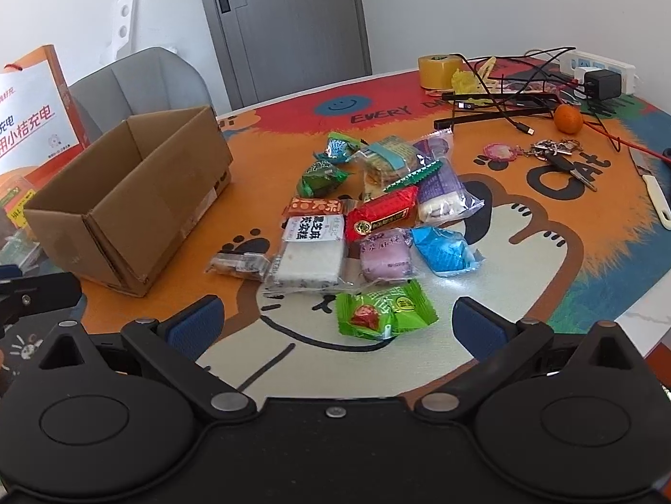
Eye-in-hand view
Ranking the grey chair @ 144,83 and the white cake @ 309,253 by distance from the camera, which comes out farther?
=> the grey chair
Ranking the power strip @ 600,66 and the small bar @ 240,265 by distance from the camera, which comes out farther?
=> the power strip
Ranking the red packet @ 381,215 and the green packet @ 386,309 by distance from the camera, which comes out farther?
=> the red packet
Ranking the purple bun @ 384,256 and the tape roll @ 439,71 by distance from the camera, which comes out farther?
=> the tape roll
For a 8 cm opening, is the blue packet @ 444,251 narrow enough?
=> yep
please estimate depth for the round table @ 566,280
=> 232 mm
